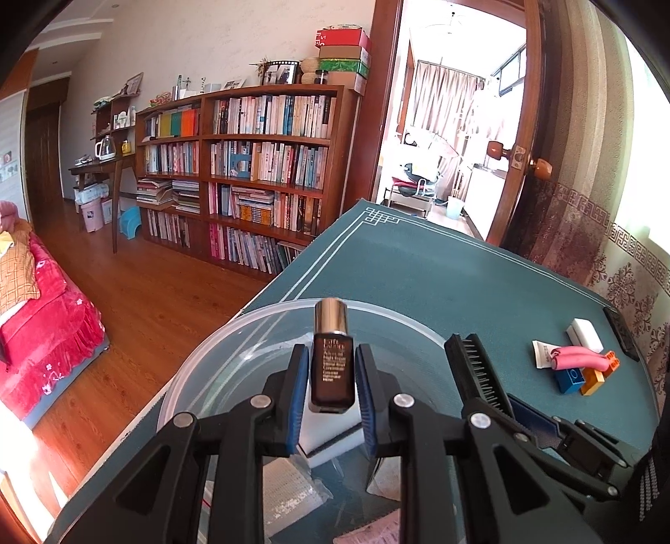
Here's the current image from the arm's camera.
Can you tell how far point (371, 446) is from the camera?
About 0.2 feet
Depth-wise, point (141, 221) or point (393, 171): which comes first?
Point (141, 221)
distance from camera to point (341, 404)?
About 0.3 feet
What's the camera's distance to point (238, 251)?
About 5.1 feet
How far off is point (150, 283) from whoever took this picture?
About 4.4 feet
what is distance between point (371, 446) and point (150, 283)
About 5.7 feet
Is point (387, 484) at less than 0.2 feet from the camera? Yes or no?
No
